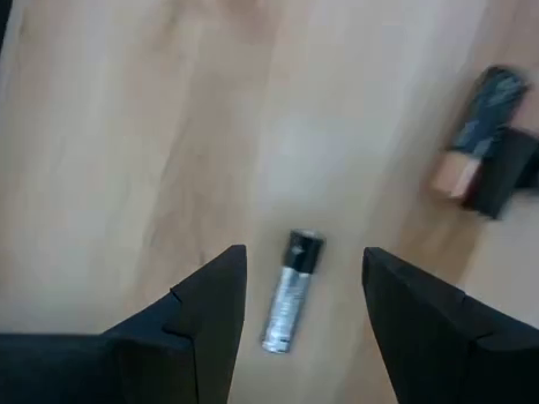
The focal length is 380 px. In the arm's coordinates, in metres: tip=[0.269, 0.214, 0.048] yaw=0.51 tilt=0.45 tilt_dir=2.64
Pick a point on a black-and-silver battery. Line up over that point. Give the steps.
Black-and-silver battery: pixel (306, 240)
Going straight down, the gripper lands at: (329, 249)
Offset right in the image ≈ -0.009 m
Offset up in the image ≈ 0.004 m
Image right, in the arm's axes = (cos(yaw), sin(yaw)) = (cos(0.51), sin(0.51)) = (0.873, 0.488)
Image up, in the arm's axes = (-sin(yaw), cos(yaw)) = (-0.488, 0.873)
Move = offset right * image right + offset up * image up = -0.009 * (0.873, 0.488) + 0.004 * (-0.488, 0.873) = (-0.010, -0.001) m
Target = tip + move = (0.269, 0.214) + (-0.010, -0.001) = (0.259, 0.213) m
Distance to move = sqrt((-0.010)^2 + (-0.001)^2) = 0.010 m
Lined up to begin with (within 0.02 m)? 0.010 < 0.02, so yes
